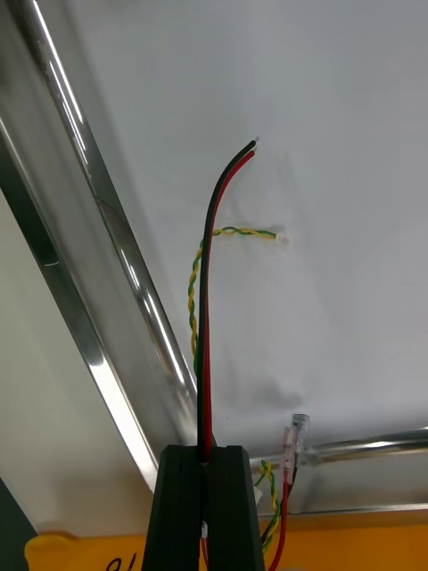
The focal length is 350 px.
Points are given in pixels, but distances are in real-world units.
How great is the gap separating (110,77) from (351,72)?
8.4 centimetres

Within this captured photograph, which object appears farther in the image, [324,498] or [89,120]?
[324,498]

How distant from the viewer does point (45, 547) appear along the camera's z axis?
23.4 cm

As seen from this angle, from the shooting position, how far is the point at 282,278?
0.14 meters

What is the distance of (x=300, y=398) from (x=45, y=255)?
12.6cm

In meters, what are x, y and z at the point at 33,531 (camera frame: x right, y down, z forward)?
(-0.123, 0.175, 0.248)

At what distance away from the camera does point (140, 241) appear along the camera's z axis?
148 mm

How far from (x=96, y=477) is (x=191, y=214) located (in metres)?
0.18

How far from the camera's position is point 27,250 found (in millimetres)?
162

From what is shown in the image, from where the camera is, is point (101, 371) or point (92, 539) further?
point (92, 539)

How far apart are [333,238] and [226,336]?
2.44 inches

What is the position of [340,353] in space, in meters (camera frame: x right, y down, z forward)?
(0.058, 0.030, 0.153)

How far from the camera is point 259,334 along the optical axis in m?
0.15

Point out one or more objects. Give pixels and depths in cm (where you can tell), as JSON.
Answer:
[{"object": "metal tray", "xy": [89, 357], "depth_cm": 13.8}, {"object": "twisted yellow-green strand", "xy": [192, 291]}]

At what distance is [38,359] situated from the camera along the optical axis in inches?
7.36

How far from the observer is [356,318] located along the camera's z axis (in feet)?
0.48

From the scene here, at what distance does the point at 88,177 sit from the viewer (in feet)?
0.45
